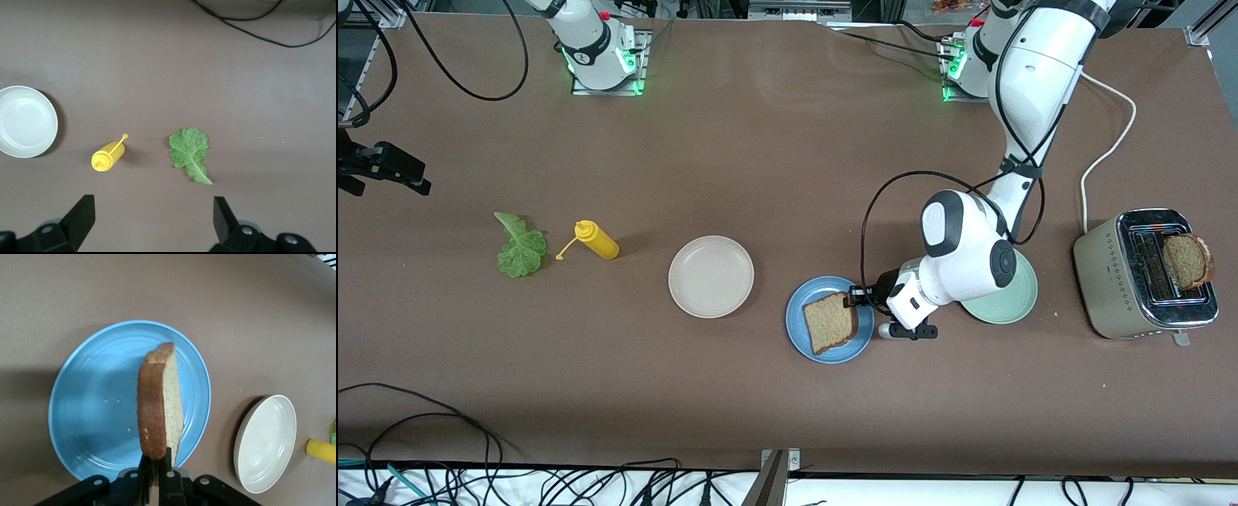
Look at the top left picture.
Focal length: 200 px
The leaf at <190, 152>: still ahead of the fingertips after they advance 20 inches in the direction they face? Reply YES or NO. NO
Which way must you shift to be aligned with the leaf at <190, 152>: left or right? right
